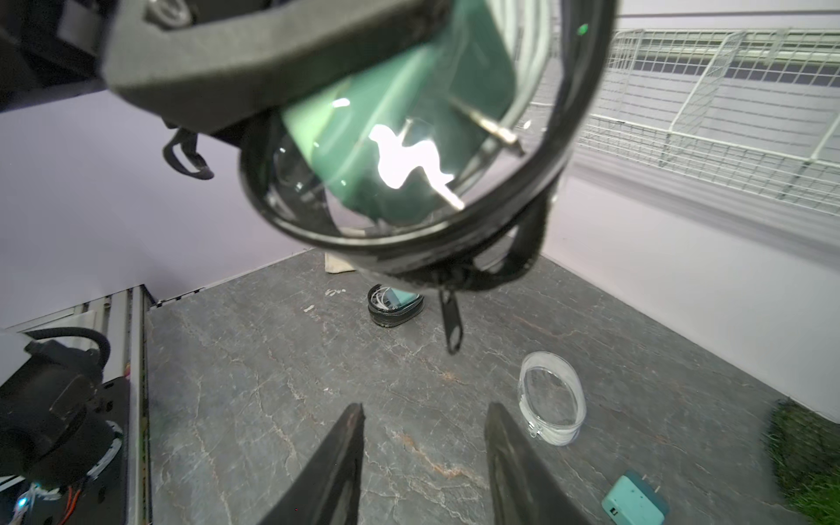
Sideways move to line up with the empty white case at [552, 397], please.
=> 18.0 cm right
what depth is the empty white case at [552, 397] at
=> around 41.0 cm
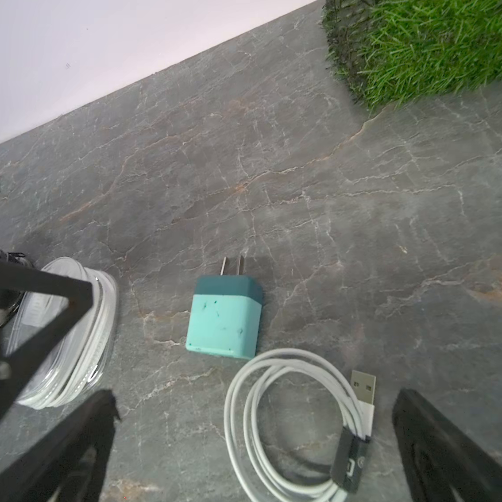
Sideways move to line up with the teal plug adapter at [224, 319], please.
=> 1.8 cm left
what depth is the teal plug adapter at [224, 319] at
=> around 17.9 cm
